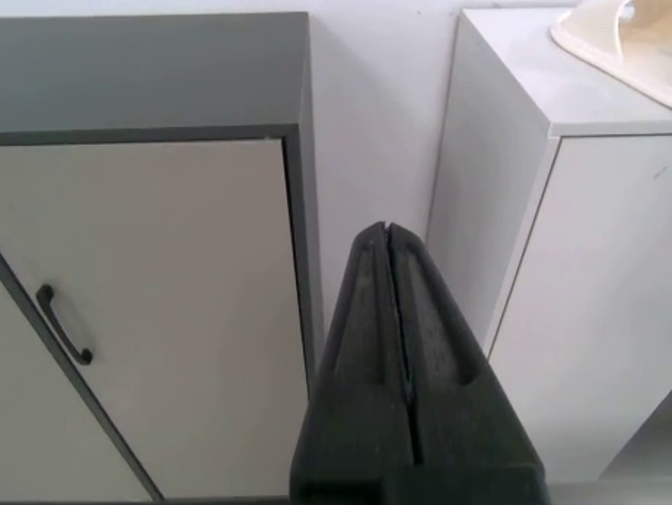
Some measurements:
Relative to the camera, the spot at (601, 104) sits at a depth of 0.256m.
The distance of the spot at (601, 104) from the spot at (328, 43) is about 0.243m.
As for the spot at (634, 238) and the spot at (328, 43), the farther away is the spot at (328, 43).
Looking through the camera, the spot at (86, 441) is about 0.440m away.
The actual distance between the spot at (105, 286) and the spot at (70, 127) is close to 0.111m.
